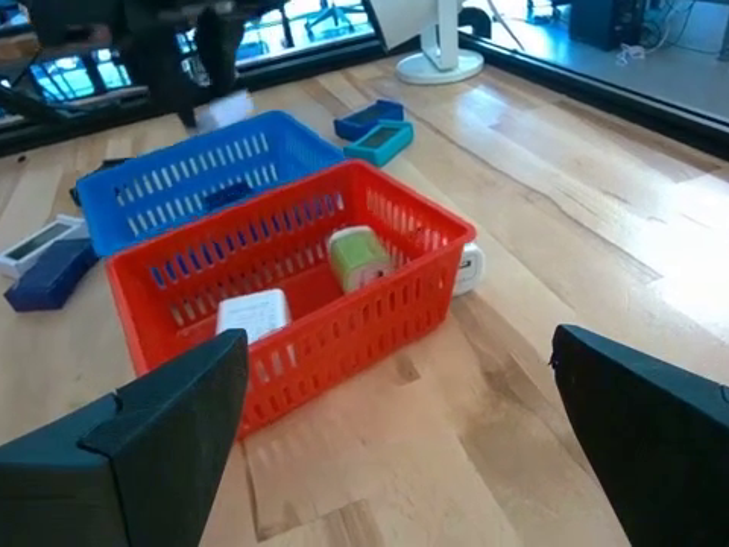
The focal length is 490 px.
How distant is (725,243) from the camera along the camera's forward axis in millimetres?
283

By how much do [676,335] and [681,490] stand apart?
0.196 m

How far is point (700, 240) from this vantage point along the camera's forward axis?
28.8cm

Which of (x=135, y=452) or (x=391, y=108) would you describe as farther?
(x=391, y=108)

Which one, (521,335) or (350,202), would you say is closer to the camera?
(521,335)

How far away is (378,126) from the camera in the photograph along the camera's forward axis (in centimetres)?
45.3

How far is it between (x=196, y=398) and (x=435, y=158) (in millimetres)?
373

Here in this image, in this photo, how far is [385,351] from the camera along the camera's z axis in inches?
9.75

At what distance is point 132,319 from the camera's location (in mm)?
217

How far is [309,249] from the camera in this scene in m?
0.319

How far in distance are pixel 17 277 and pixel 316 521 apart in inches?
11.90

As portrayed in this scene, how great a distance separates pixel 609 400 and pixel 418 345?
0.170 m

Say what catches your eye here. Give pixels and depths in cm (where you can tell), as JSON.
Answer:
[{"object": "red tray", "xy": [292, 289]}, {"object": "green-and-white clip", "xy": [356, 254], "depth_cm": 27.5}]

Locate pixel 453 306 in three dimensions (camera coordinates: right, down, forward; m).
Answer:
(0.049, 0.018, 0.275)

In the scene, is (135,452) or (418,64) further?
(418,64)

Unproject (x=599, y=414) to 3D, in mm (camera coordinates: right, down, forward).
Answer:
(43, 26, 91)

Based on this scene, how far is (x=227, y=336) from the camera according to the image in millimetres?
100

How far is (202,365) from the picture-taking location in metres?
0.085
